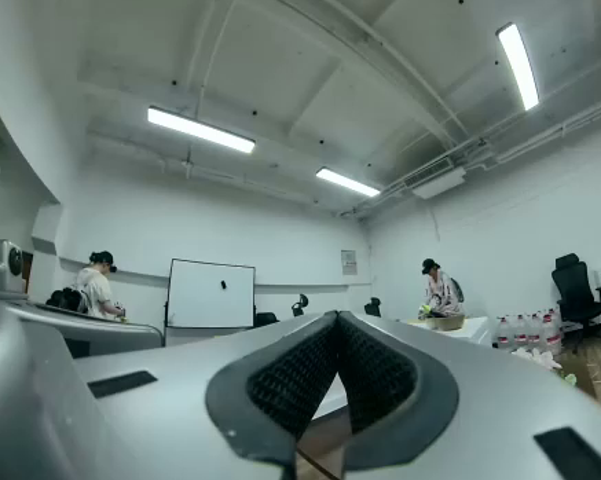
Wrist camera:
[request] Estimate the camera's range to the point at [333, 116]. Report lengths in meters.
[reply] 2.630 meters.
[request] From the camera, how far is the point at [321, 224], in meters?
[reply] 4.583 meters.
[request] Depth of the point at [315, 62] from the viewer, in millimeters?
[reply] Its depth is about 1883 millimeters.
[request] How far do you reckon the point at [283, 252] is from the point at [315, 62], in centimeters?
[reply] That's roughly 311.9 centimeters.
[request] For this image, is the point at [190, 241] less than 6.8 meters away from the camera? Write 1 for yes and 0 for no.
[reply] 1
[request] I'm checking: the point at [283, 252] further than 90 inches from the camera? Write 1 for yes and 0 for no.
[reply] 1
